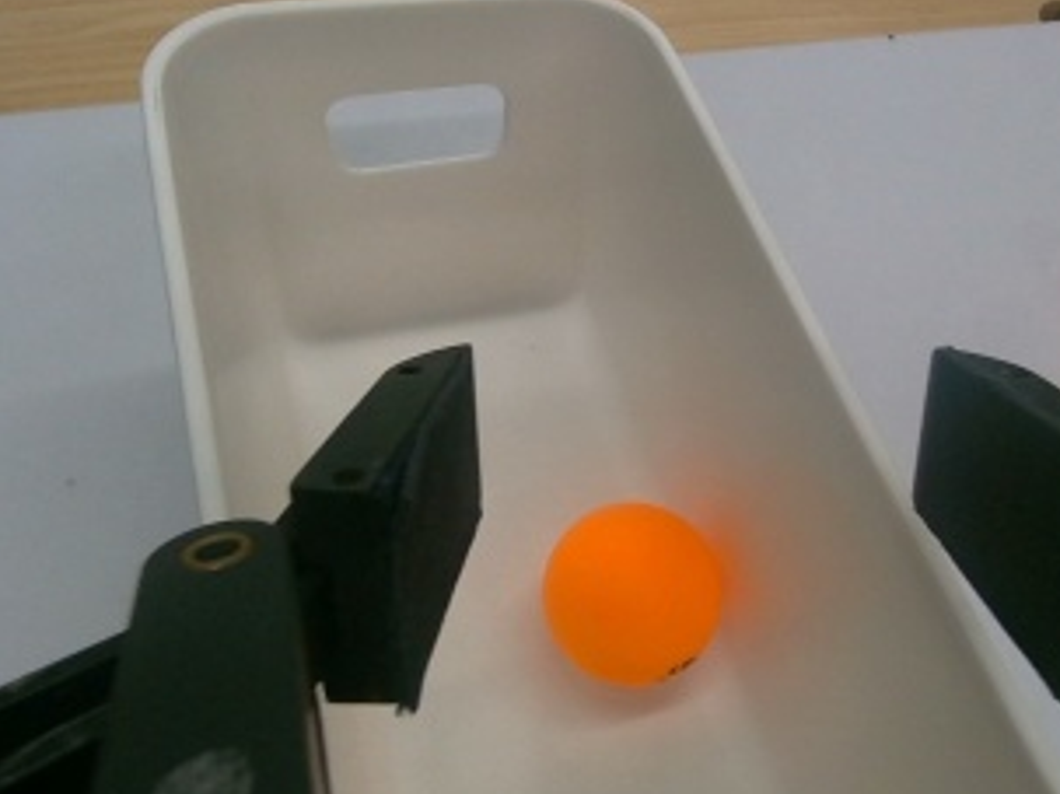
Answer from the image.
The orange ball @ (634, 589) measures 4.1 cm across.
